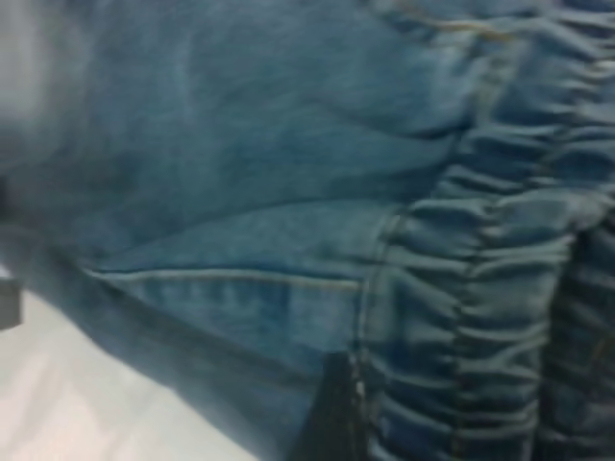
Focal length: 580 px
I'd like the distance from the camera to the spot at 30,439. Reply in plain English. About 13.2 in from the camera.
